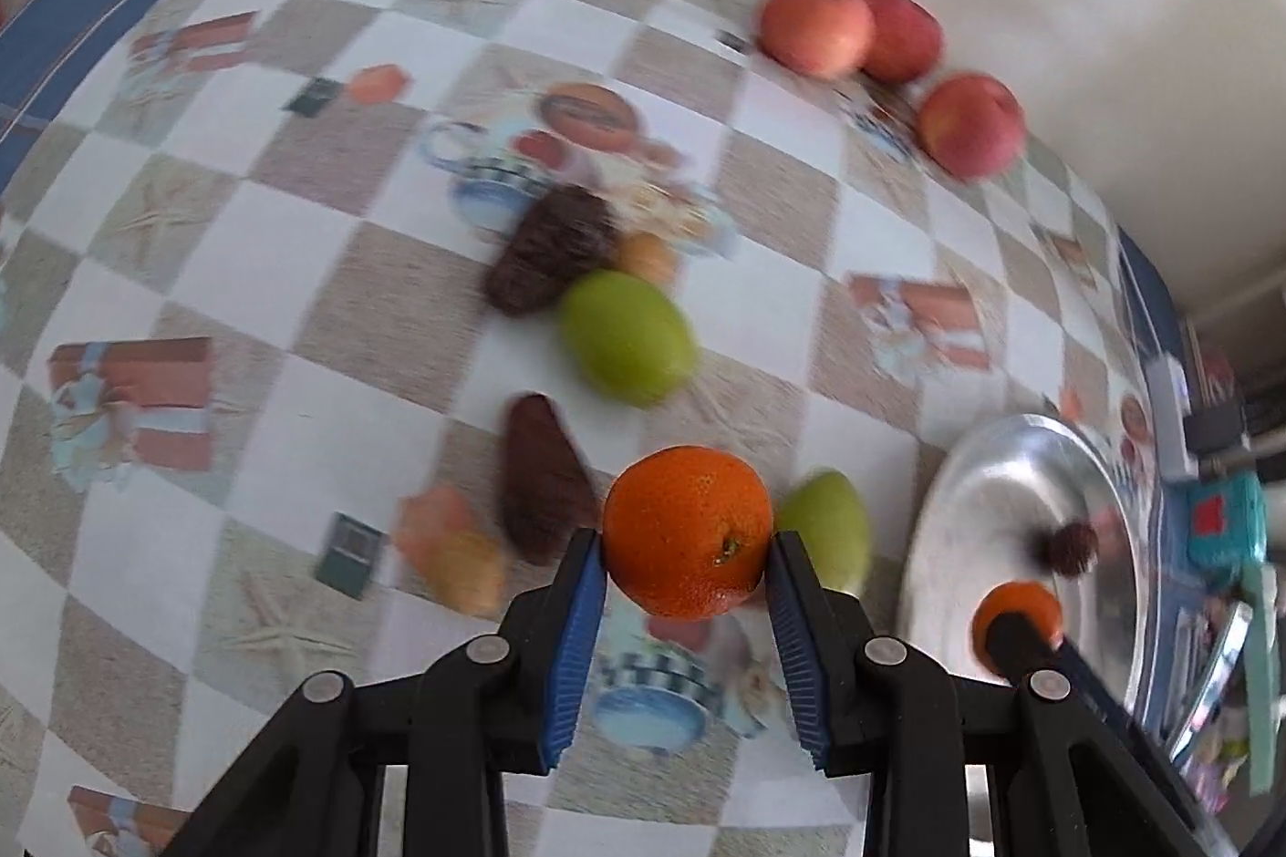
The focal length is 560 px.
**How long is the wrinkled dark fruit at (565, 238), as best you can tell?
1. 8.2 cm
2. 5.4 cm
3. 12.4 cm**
2

